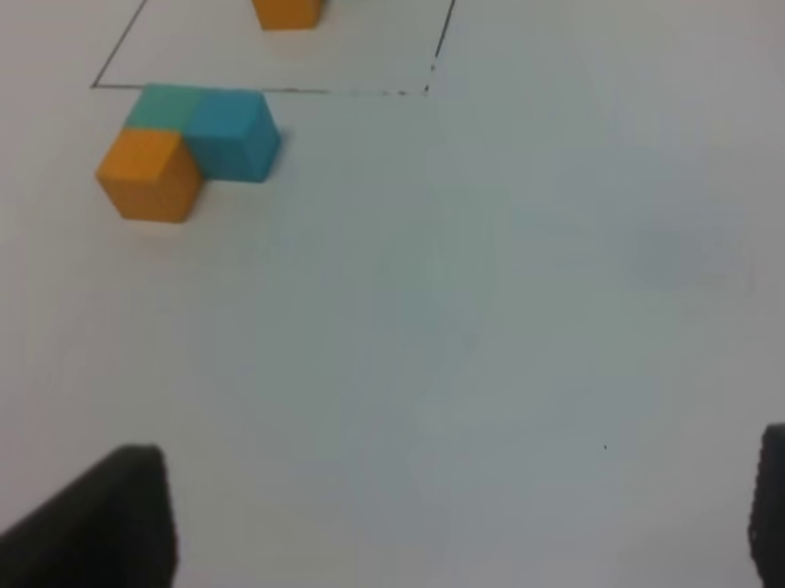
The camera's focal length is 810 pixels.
Query: Figure out the distance from the fingertips to the orange block at [149, 174].
Result: 14.0 inches.
Query: How far is it, along the gripper's heading, from the fingertips to the teal-green block at [164, 105]?
Result: That'd be 14.5 inches.
Query: gripper to the blue block at [232, 136]: go left or go right?
Result: Left.
